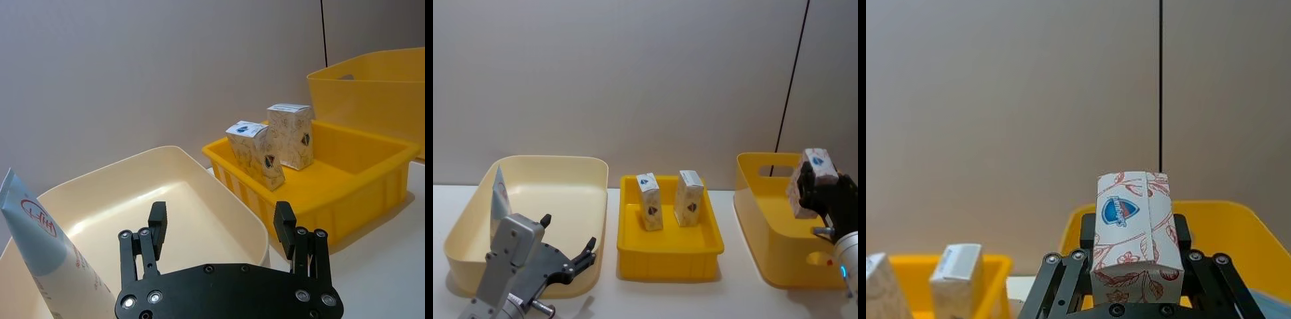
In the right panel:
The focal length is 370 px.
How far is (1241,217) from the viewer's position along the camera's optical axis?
0.40 metres

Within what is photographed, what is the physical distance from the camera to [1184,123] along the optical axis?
1.400ft

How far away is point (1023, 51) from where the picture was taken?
42.0cm

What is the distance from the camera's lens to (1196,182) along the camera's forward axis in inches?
17.65

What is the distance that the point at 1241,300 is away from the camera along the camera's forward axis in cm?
13.0

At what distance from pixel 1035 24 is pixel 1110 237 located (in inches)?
12.72

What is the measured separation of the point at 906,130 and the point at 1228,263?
42.3cm

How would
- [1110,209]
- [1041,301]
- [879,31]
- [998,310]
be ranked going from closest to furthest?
1. [1041,301]
2. [1110,209]
3. [998,310]
4. [879,31]

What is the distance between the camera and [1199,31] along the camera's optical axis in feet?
1.29

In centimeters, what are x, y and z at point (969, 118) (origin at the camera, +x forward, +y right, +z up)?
(45.0, -12.9, 4.9)

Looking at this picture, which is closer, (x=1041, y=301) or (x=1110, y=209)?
(x=1041, y=301)

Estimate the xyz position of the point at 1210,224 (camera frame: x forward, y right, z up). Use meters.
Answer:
(0.422, 0.156, -0.077)

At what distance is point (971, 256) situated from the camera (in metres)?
0.37

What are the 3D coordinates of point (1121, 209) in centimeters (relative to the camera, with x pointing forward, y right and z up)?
(15.8, 1.9, -2.2)

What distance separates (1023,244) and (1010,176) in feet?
0.32

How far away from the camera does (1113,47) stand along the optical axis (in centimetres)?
40.9

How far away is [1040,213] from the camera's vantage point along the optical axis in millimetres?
481

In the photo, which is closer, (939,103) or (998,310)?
(998,310)

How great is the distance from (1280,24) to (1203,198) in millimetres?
221

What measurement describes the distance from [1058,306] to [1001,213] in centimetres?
36.1

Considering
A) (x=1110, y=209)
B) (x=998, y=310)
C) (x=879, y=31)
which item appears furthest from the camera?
(x=879, y=31)

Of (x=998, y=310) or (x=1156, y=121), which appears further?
(x=1156, y=121)

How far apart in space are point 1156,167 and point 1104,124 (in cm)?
8.3
